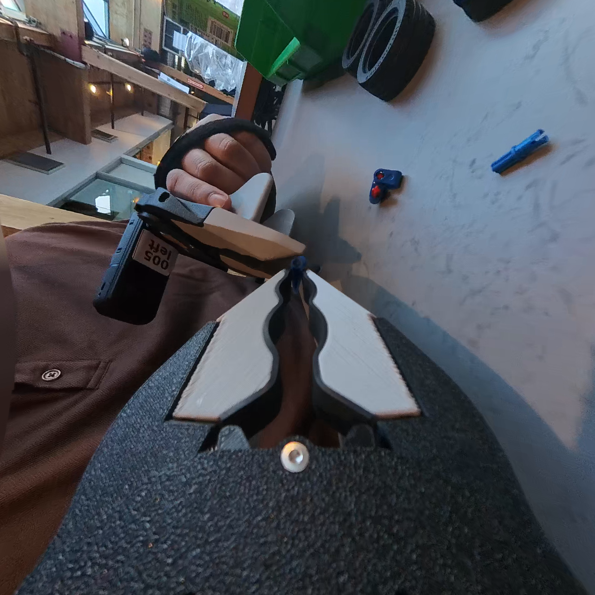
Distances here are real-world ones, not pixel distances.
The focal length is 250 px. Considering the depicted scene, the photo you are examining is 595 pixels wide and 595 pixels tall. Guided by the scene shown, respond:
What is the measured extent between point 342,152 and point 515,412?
0.22 m

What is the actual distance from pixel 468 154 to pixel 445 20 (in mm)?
94

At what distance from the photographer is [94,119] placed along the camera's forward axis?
442.0 cm

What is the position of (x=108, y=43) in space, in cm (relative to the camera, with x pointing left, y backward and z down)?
(318.5, -420.3, -428.1)

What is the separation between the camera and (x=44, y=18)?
3.18 meters

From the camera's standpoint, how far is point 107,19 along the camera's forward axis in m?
4.44

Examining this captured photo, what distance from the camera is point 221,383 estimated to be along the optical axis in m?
0.07

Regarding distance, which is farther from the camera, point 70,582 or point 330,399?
point 330,399

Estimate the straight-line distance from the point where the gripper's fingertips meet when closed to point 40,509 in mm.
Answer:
227

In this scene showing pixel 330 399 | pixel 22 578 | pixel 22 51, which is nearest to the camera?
pixel 330 399

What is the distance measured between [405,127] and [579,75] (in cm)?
8.2

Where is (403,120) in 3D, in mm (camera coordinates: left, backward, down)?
(-65, -154, -109)

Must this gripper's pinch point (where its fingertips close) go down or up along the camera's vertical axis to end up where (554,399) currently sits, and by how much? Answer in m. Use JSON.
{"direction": "down", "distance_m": 0.043}

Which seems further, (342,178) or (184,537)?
(342,178)

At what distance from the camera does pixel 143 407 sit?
6.5cm

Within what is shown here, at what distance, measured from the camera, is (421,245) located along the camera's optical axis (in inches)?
4.85

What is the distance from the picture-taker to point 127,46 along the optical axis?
4729 mm

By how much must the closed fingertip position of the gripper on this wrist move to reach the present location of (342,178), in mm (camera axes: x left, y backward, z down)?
(-39, -58, -87)

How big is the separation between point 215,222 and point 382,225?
10.1 centimetres

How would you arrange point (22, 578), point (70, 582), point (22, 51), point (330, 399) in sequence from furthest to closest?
point (22, 51), point (22, 578), point (330, 399), point (70, 582)

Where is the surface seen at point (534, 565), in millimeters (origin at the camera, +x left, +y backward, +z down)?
(-39, -41, 44)

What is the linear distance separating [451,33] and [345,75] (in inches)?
5.53

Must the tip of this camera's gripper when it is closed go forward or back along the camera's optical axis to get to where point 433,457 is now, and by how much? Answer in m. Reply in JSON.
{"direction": "back", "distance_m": 0.097}

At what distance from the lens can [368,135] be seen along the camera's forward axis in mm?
187

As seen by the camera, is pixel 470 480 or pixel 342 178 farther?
pixel 342 178

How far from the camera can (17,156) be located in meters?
3.22

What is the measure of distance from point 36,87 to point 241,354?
17.828 ft
